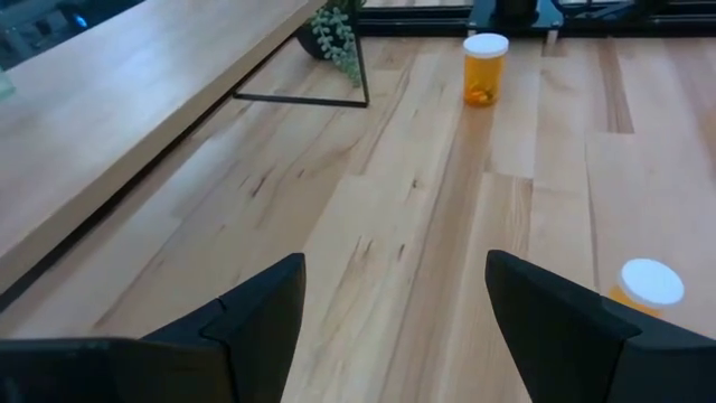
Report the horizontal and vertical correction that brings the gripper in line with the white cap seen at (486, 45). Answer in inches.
right: 4.7 in; up: 3.3 in
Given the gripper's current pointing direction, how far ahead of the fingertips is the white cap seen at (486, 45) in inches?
12.4 in
